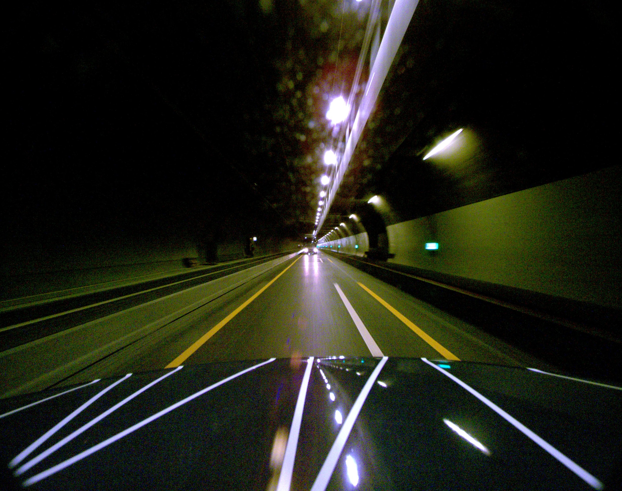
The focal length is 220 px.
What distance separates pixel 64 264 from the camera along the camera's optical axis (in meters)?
9.09

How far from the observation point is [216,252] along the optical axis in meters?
23.0

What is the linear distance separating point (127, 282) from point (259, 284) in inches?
281

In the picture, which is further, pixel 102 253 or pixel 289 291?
pixel 102 253

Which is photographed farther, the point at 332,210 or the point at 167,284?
the point at 332,210

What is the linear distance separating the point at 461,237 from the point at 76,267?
16829 mm

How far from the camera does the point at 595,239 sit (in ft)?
16.4

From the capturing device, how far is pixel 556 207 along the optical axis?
5.67 m

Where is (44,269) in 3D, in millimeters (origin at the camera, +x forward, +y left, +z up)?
(8386, 10285, -816)

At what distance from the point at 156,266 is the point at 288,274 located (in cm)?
886

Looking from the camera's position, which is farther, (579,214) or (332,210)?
(332,210)

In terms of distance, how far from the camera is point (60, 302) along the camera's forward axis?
24.6 feet

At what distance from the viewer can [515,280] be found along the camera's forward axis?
6861mm

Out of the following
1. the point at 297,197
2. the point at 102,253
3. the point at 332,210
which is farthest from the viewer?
the point at 297,197

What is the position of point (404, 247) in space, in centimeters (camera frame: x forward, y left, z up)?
(1540, -653, 0)

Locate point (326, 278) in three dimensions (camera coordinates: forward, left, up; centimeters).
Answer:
(1097, -71, -154)

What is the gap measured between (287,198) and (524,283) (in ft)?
83.9

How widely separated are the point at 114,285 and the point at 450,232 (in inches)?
628

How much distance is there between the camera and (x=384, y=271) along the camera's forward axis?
13457mm

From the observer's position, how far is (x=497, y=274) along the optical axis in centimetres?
755

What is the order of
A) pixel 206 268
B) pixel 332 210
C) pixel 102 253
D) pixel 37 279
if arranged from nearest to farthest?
pixel 37 279
pixel 102 253
pixel 206 268
pixel 332 210

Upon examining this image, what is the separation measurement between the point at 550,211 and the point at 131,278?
17.7 metres

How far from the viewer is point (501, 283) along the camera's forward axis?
728cm
